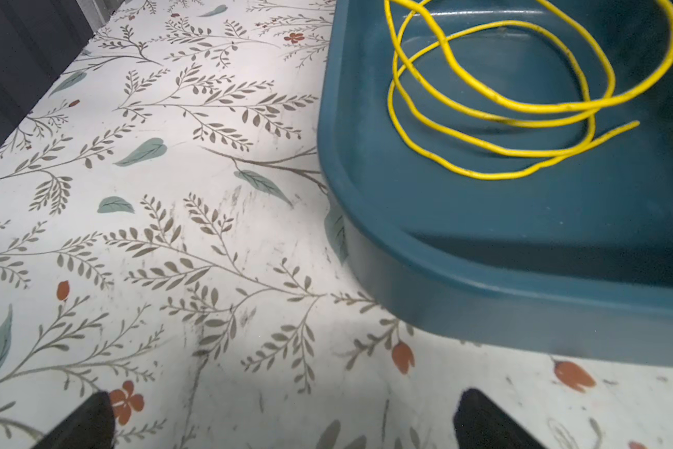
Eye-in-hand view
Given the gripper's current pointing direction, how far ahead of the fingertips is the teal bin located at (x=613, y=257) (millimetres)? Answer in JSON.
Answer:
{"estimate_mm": 55}
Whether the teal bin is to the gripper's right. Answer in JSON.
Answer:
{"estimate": true}
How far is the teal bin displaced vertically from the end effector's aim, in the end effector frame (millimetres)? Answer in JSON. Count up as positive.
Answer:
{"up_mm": 9}
